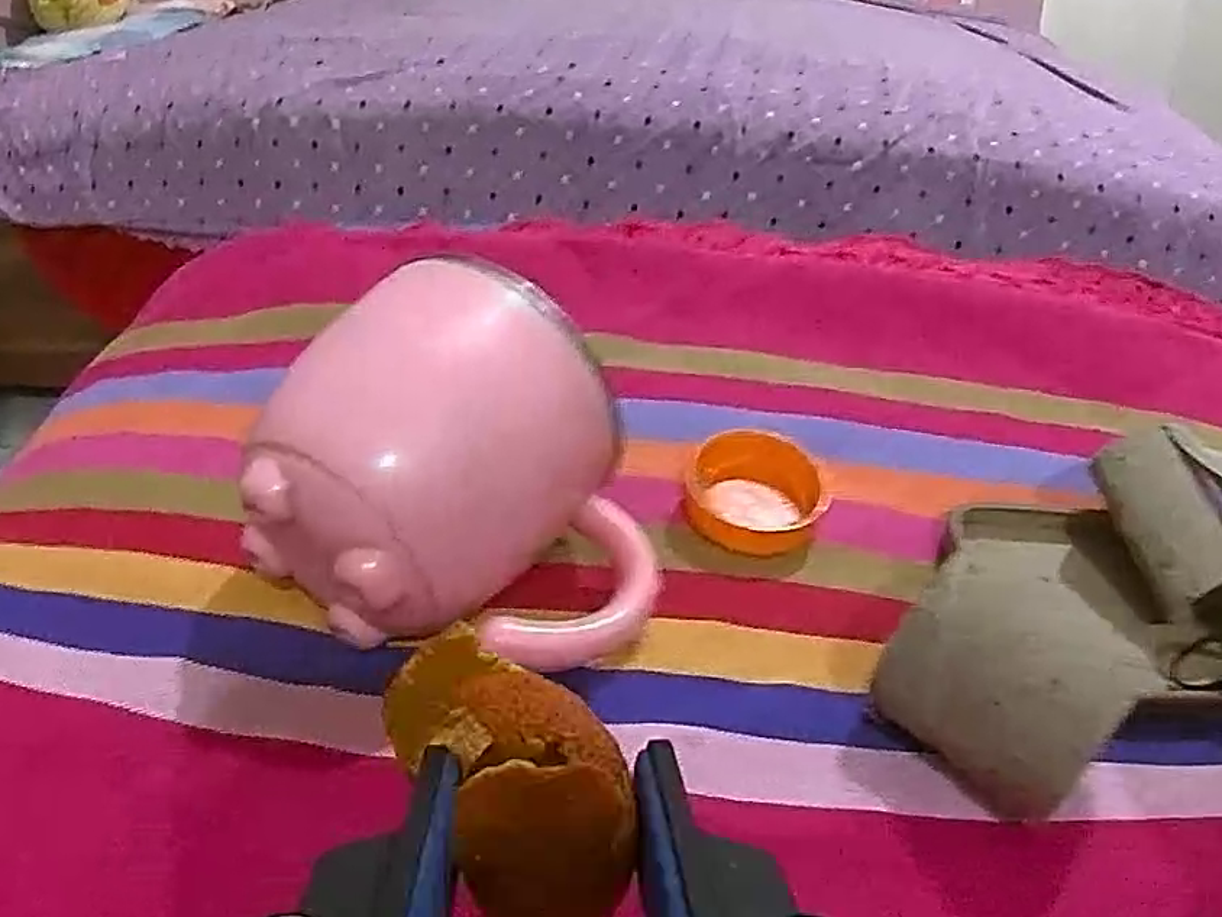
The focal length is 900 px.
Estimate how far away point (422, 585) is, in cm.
19.1
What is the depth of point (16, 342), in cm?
113.1
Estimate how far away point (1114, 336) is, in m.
0.313
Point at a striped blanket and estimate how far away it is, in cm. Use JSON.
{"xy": [109, 865], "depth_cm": 16.5}
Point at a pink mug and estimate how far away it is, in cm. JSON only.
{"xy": [435, 458], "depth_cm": 18.5}
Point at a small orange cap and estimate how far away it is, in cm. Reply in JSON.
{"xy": [756, 488], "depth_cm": 25.7}
